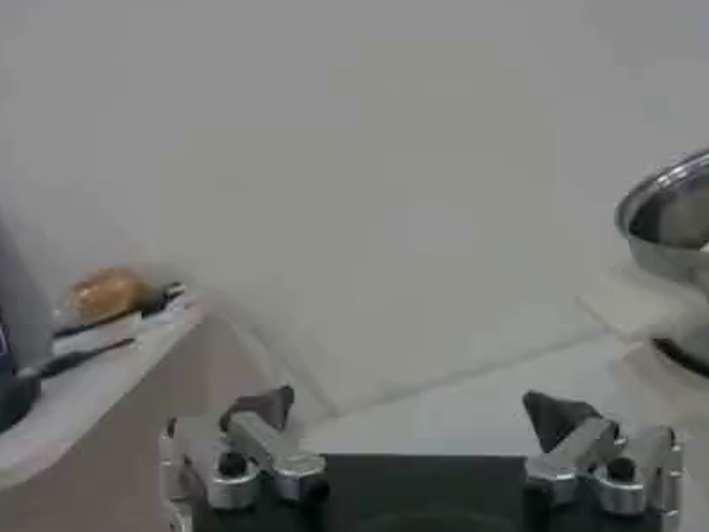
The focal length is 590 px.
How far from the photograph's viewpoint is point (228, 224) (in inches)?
29.76

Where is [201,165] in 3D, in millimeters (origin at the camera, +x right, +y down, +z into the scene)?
(-189, -125, 741)

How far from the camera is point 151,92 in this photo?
727 millimetres

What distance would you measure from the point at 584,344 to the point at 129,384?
507mm

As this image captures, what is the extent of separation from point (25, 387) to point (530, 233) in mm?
568

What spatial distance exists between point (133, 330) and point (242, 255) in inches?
6.22

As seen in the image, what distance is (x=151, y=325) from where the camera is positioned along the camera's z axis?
27.66 inches

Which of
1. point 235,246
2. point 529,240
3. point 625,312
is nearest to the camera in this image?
point 625,312

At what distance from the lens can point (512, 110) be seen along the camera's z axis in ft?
2.142

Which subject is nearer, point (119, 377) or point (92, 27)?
point (119, 377)

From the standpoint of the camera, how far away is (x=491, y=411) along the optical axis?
25.76 inches

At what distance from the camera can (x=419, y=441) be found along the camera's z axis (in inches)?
26.06

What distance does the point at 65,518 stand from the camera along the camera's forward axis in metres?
0.909

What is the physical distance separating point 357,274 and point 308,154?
15.9cm

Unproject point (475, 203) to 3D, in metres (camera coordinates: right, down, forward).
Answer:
(0.143, -0.074, 0.691)

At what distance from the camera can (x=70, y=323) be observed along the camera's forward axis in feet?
2.506

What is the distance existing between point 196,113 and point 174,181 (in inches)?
3.58

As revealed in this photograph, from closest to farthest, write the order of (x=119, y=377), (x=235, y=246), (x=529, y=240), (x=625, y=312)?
(x=625, y=312)
(x=119, y=377)
(x=529, y=240)
(x=235, y=246)

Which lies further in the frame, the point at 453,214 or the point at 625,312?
the point at 453,214

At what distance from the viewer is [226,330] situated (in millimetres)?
794

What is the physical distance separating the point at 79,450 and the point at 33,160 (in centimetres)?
41.4

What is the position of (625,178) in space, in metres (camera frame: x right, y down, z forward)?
(0.308, -0.099, 0.652)
